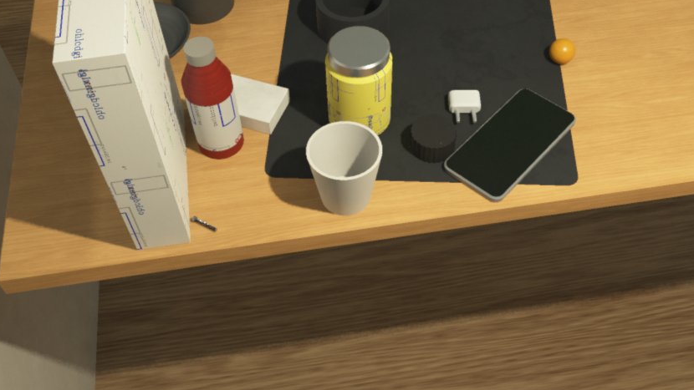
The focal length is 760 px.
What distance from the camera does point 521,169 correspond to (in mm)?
832

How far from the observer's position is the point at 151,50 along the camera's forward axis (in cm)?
71.8

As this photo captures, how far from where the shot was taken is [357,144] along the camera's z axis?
80.2cm

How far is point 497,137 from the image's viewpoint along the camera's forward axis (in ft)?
2.823

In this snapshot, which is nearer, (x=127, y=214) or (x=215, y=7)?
(x=127, y=214)

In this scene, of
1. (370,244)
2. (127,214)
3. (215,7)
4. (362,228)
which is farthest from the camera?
(370,244)

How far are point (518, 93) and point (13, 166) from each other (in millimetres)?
587

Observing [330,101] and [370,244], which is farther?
[370,244]

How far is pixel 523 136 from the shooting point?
0.860 m

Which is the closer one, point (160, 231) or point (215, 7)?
point (160, 231)

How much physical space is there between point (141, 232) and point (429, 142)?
31.9 centimetres

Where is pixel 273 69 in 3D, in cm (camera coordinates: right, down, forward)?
(-9.1, -15.5, 94.4)

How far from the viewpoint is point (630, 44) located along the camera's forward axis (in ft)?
3.136

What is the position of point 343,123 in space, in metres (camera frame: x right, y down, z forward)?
(-0.004, -0.074, 0.786)

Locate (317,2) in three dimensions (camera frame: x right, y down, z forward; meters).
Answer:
(-0.037, -0.239, 0.945)

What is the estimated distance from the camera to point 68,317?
1325mm

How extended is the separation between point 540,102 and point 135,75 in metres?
0.483

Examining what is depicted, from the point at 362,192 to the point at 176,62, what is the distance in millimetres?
336

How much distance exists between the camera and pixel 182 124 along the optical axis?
0.874m

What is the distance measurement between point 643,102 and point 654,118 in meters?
0.026

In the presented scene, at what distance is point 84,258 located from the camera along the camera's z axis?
0.787 metres

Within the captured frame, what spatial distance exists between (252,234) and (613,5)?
1.864ft

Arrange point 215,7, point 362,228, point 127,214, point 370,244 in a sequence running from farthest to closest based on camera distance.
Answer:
point 370,244 > point 215,7 > point 362,228 > point 127,214
